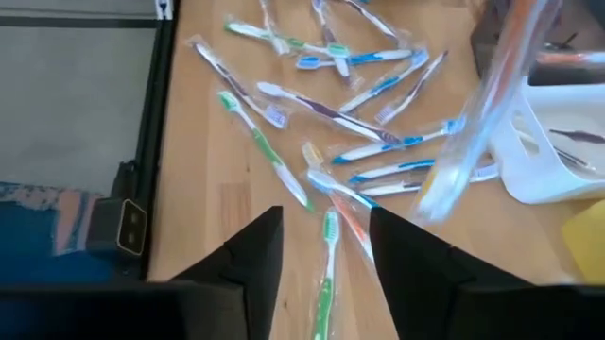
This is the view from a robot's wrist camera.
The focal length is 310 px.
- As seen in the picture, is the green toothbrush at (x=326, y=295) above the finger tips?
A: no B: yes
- A
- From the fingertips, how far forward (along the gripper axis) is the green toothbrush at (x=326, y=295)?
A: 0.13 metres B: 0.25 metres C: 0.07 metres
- A
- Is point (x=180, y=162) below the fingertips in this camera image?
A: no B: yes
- A
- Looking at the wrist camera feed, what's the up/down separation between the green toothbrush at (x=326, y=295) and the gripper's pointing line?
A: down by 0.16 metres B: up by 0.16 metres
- A
